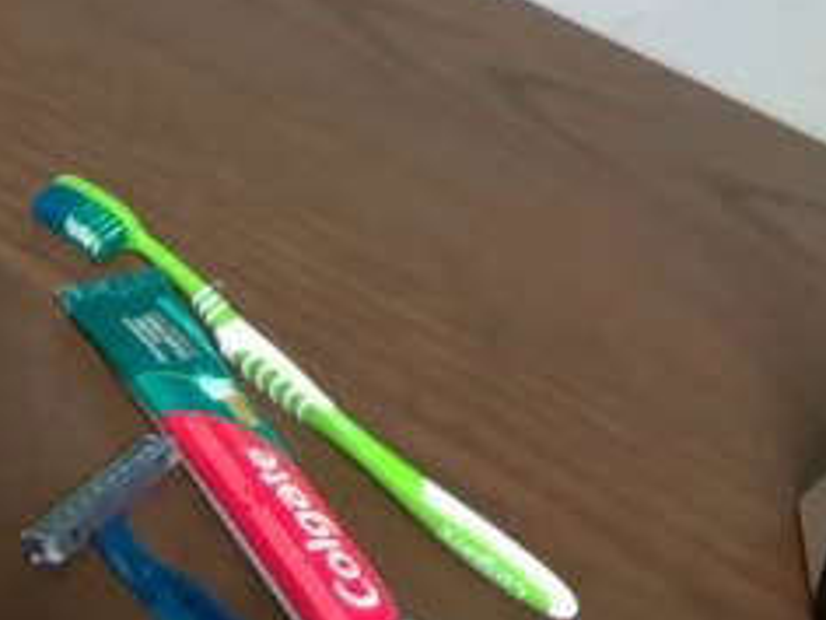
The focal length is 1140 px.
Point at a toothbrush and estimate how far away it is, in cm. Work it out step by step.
Pixel: (78, 204)
Edges: (50, 187), (575, 608)
Size in the image = √((575 − 50)² + (608 − 187)²) = 673 px
Actual size ≈ 18.3 cm
Distance = focal length × actual size / size in the image = 1140 × 18.3 / 673 = 31.0 cm
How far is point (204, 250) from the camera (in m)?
0.354
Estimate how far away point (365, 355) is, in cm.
34.6
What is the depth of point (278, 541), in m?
0.261
